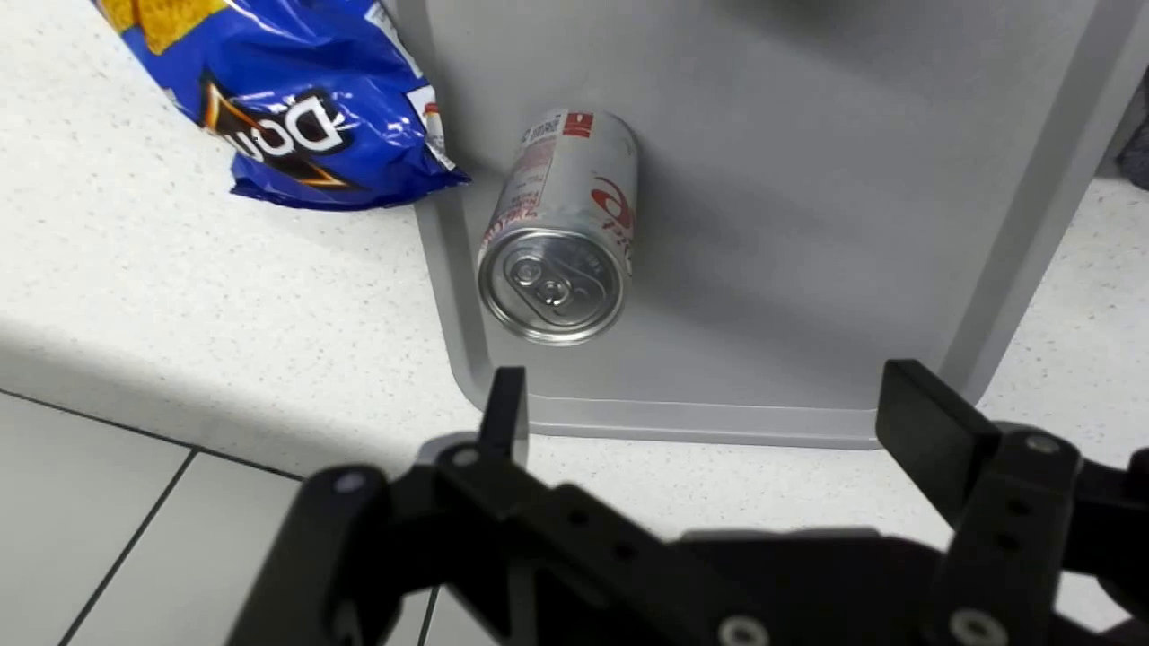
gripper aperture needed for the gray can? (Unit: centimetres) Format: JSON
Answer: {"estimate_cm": 5.3}
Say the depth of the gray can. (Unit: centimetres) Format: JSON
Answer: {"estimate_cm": 23.0}
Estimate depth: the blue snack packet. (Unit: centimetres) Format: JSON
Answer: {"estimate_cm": 26.0}
